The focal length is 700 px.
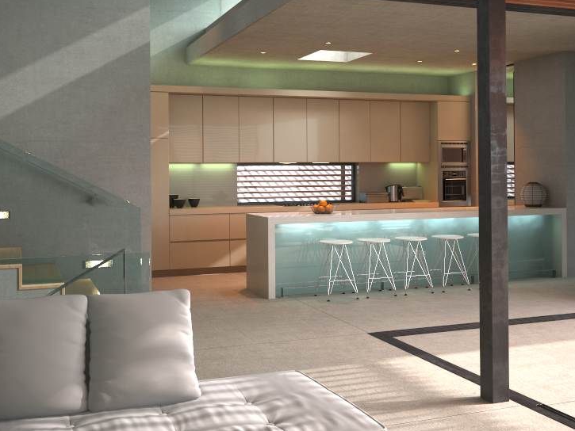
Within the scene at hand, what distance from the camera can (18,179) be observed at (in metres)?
5.54

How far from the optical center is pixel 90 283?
3.72m

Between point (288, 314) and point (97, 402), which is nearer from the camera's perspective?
point (97, 402)

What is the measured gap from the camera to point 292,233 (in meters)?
8.02

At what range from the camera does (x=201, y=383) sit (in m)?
3.46

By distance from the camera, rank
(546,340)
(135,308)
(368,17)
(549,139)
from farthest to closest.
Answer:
(549,139) → (368,17) → (546,340) → (135,308)

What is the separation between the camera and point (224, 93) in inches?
377

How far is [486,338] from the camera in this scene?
436 cm

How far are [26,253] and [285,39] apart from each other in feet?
13.1

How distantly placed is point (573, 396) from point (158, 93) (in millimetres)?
6489

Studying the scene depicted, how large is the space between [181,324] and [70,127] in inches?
169

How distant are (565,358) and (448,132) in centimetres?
597

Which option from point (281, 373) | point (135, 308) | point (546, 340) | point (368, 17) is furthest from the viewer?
point (368, 17)

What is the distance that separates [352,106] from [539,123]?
105 inches

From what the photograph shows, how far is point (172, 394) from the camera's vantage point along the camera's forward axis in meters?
3.13

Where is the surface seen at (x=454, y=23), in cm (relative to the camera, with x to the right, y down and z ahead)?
(176, -202, 727)

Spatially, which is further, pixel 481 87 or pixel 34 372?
pixel 481 87

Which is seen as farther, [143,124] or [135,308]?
[143,124]

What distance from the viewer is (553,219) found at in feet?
30.6

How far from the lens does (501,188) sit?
4.28 m

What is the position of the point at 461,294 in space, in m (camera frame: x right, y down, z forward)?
(1.97, 0.89, 8.03)

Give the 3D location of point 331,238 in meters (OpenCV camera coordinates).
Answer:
(0.52, 0.27, 8.20)

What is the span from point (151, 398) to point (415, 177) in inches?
349
